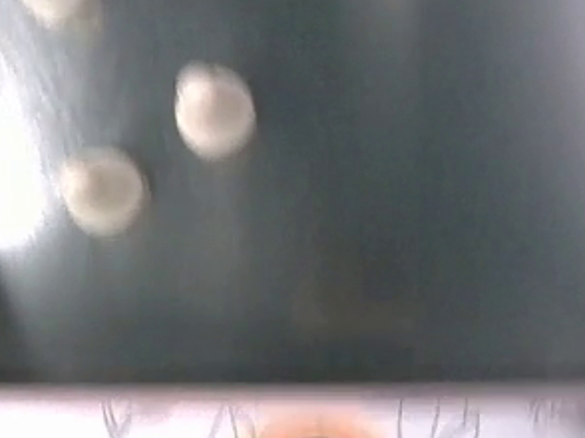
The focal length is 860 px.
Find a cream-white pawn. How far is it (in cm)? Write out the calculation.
Location: (215, 118)
Opposite edges: (215, 66), (215, 160)
Size in the image = 160 - 66 = 94 px
Physical size ≈ 2.0 cm
Distance from the camera = focal length * physical size / size in the image = 860 * 2.0 / 94 = 18.3 cm
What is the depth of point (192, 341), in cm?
17.7
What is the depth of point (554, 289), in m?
0.177
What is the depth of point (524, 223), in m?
0.178
